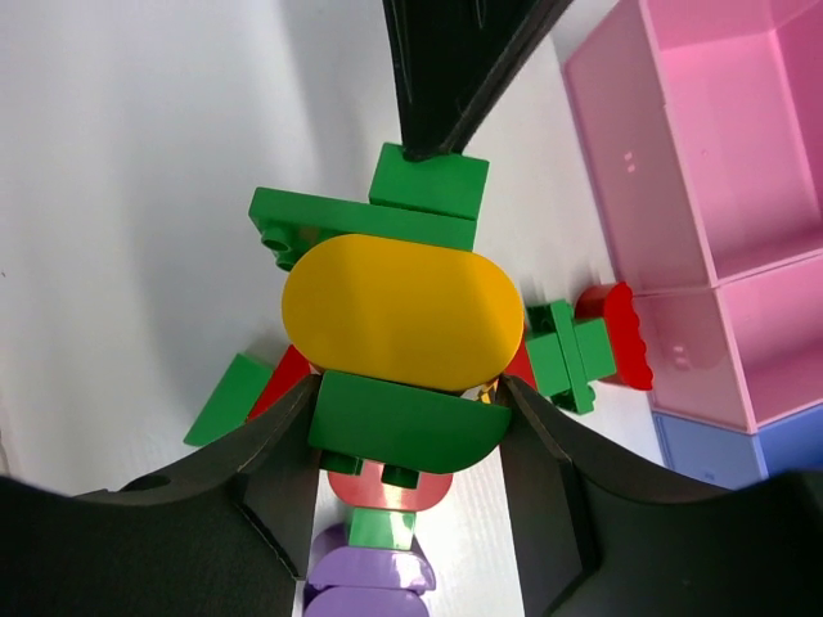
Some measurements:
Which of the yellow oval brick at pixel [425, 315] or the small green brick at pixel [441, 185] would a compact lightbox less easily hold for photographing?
the yellow oval brick

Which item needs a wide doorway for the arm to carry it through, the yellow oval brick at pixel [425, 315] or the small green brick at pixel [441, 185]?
the yellow oval brick

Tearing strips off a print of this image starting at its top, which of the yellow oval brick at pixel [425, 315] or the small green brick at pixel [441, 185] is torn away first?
the small green brick

